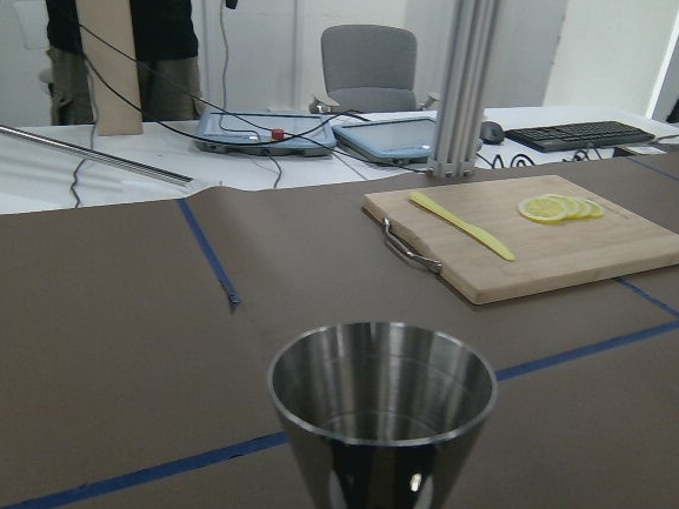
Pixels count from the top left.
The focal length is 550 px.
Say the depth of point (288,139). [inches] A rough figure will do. 45 in
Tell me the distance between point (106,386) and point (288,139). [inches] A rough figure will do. 33 in
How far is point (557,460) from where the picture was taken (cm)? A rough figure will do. 36 cm
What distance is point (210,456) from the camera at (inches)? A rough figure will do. 13 in
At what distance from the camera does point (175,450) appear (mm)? 336 mm
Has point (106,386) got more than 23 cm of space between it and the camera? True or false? true
